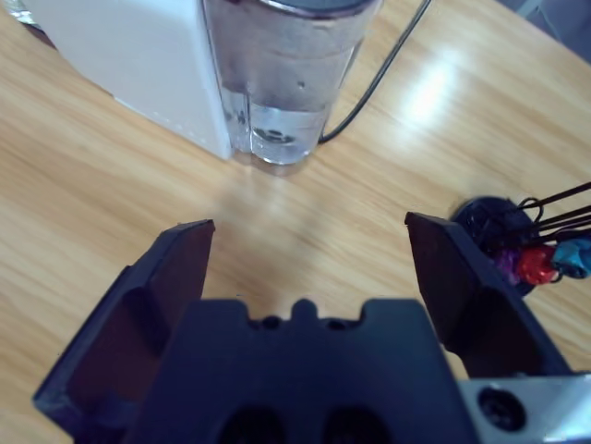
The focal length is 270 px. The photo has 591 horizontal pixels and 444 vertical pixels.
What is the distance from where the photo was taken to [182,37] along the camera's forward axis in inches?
5.51

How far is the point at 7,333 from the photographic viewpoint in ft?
0.681

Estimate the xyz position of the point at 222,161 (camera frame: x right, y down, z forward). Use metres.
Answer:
(-0.078, -0.072, 0.265)

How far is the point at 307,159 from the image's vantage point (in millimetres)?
269

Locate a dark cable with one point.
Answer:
[379,75]

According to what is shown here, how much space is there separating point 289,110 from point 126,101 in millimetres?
181

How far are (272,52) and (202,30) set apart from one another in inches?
1.50

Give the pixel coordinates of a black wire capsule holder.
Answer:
[518, 244]

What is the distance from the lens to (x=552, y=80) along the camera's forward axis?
362 millimetres

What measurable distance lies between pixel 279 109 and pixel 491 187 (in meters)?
0.264

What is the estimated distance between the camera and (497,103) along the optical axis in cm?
33.6

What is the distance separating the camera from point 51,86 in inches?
10.06

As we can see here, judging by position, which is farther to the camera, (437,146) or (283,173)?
(437,146)

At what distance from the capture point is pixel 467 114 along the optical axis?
32.4cm

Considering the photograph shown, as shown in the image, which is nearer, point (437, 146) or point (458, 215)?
point (458, 215)

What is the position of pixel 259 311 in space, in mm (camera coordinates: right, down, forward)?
(-39, 66, 241)

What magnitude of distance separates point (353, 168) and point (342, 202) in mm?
39

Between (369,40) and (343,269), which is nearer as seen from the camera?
(343,269)

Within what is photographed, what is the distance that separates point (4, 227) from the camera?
22.3 centimetres
